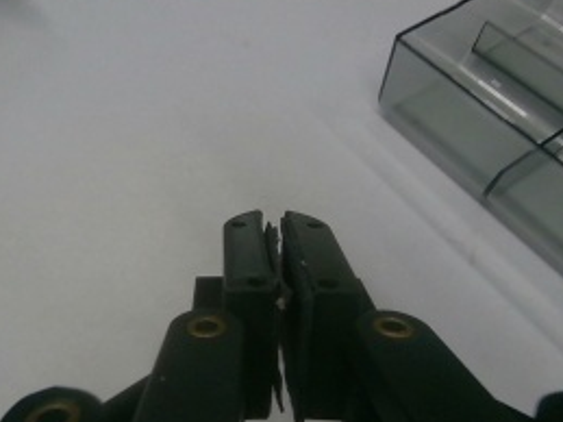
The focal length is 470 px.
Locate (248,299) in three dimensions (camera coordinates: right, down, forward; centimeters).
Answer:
(-0.5, 1.4, 7.7)

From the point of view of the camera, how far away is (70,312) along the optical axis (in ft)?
0.55

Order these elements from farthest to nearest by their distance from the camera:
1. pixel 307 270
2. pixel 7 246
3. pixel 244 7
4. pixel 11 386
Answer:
pixel 244 7
pixel 7 246
pixel 11 386
pixel 307 270

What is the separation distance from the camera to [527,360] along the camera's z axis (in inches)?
6.75

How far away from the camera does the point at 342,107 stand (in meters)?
0.23

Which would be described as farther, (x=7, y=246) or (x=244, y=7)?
(x=244, y=7)

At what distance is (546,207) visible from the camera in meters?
0.18

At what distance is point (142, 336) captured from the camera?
0.16m

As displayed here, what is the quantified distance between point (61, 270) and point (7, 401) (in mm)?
50

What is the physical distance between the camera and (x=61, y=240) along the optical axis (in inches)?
7.15

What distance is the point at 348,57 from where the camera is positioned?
0.812ft

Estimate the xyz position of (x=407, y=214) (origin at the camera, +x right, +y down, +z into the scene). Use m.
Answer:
(0.051, 0.002, 0.200)

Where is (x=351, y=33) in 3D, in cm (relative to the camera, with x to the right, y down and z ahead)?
(3.6, -9.3, 25.7)

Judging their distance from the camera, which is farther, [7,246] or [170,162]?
[170,162]

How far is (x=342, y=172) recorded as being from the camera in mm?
209

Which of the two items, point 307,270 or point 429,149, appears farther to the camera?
point 429,149

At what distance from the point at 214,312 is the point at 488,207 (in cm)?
15.9

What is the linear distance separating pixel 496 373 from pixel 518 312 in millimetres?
26

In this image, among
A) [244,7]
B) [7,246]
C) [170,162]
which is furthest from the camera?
[244,7]

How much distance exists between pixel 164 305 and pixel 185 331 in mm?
107

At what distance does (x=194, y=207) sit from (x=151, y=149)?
38mm

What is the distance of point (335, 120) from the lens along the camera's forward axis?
0.22 metres

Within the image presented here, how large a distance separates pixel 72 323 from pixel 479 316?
0.486 feet
